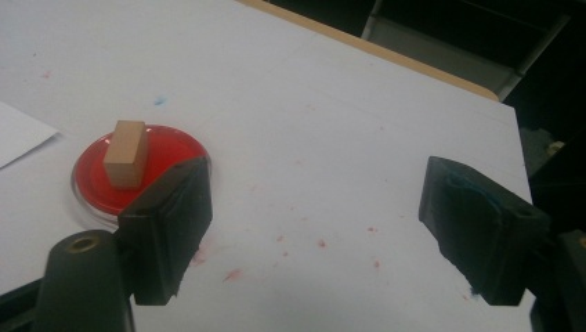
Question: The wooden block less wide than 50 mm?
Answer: yes

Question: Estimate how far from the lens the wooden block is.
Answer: about 159 mm

